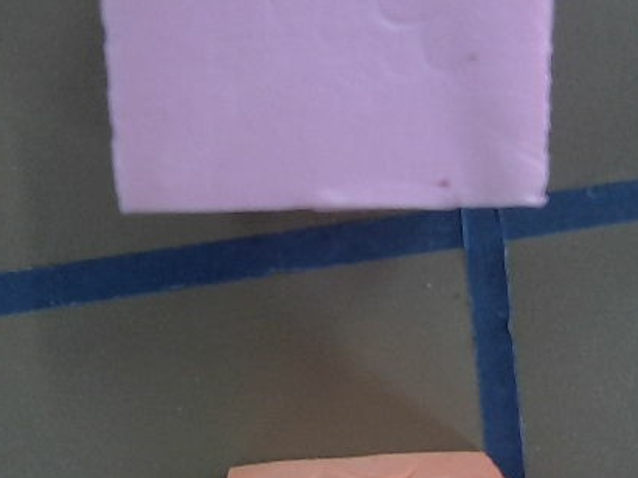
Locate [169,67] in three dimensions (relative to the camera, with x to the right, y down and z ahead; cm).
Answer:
(-2.0, -2.4, 10.0)

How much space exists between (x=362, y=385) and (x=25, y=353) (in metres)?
0.08

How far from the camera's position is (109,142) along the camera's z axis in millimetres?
158

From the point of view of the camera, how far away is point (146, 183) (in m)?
0.10

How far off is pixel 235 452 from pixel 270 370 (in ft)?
0.07

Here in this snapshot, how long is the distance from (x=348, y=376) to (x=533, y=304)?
47 millimetres

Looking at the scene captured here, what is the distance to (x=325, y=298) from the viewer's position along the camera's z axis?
0.547 feet

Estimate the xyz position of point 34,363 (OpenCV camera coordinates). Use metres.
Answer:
(-0.065, 0.029, 0.165)

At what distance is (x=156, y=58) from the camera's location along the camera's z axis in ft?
0.33

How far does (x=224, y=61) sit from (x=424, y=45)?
0.092 ft

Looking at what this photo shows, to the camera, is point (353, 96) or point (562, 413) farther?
point (562, 413)

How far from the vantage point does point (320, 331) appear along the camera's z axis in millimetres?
168

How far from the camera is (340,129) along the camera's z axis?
0.338ft

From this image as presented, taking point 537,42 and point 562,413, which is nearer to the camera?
point 537,42

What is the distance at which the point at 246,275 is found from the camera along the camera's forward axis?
0.17 meters

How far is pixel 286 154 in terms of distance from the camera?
10.3 cm

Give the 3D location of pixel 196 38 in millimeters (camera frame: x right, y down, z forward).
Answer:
(-17, -27, 100)

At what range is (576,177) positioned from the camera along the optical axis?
16.6 centimetres

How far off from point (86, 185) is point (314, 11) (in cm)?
8.0

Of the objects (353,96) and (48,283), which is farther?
(48,283)

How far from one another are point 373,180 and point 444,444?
0.308ft
